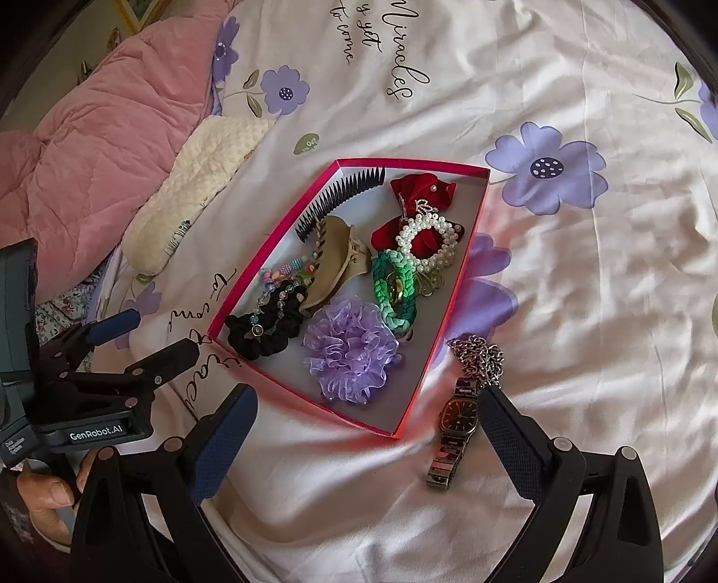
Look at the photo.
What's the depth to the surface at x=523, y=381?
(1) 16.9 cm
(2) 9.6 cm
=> 1
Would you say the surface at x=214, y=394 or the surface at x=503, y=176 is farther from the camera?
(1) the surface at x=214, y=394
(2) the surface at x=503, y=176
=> 2
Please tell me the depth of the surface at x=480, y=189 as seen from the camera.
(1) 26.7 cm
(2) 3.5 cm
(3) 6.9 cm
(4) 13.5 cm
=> 1
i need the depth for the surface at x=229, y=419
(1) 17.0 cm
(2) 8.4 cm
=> 2
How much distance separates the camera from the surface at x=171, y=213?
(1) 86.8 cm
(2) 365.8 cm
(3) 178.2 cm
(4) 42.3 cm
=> 4
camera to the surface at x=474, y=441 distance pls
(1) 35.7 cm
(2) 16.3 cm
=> 2
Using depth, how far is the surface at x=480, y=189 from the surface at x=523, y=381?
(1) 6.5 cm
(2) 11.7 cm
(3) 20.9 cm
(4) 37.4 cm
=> 3
